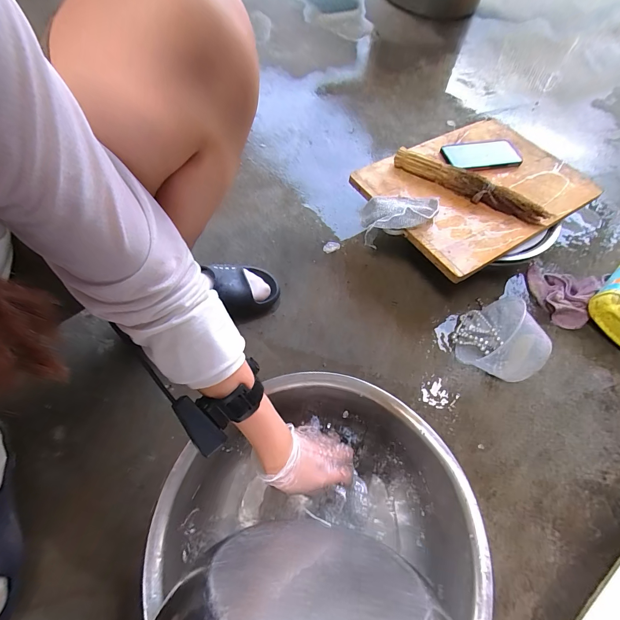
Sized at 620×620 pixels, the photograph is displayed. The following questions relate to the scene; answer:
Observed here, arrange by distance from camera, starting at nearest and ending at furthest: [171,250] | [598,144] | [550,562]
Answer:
1. [171,250]
2. [550,562]
3. [598,144]

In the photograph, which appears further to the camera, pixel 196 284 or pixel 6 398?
pixel 6 398

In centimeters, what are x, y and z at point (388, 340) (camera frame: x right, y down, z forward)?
(15.7, 6.0, 64.6)

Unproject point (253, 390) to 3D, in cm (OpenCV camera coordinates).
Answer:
(-6.4, 9.1, 36.7)

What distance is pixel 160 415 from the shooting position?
54.3 centimetres

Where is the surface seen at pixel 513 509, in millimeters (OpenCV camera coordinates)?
(311, 304, 491)

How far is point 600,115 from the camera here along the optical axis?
1126 mm

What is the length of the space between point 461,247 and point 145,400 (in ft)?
2.049

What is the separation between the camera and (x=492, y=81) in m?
1.247

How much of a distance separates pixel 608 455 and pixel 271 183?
881 mm

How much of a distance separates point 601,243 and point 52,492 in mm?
1226

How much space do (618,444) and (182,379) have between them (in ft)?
2.324

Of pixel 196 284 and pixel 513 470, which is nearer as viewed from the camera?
pixel 196 284

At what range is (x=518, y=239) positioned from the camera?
62.0 cm

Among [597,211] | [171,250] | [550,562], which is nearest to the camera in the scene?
[171,250]

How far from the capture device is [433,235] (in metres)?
0.606

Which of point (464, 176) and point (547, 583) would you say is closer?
point (547, 583)

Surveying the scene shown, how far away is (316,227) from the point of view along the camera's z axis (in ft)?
2.539

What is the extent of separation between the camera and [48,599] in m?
0.427

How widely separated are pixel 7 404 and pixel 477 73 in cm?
172.5

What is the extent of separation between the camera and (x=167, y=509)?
0.388 m

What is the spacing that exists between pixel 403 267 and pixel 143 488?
0.624m

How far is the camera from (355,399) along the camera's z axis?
47.4 centimetres
